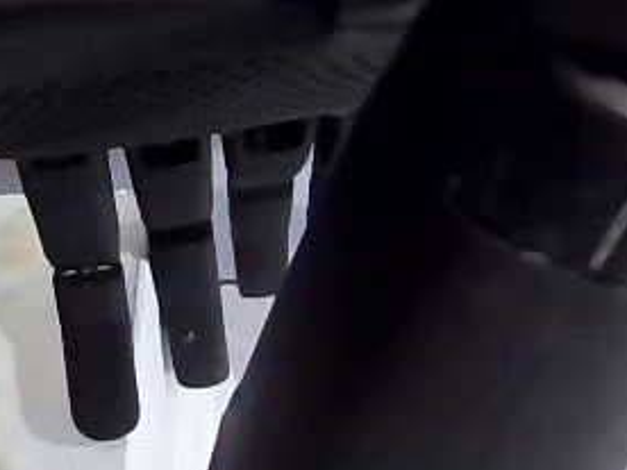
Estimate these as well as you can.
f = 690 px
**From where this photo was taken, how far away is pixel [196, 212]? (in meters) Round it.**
Roughly 0.14 meters.

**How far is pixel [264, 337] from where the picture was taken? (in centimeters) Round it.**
Maybe 6 centimeters.

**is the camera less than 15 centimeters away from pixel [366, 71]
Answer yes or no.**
yes

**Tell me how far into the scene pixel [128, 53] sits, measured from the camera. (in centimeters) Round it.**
About 6 centimeters from the camera.

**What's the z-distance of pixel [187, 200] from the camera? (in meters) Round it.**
0.14 meters.

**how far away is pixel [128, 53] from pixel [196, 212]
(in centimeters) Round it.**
Somewhere around 9 centimeters.

